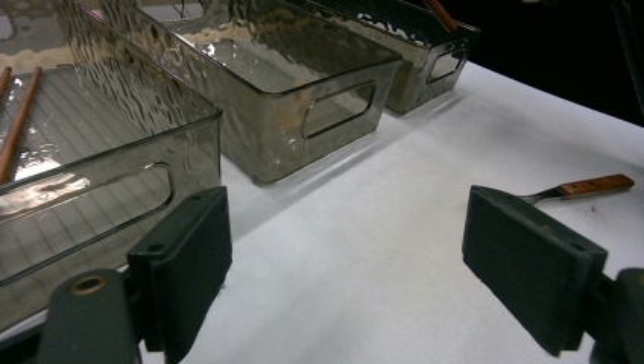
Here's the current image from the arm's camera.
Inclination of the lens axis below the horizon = 41°
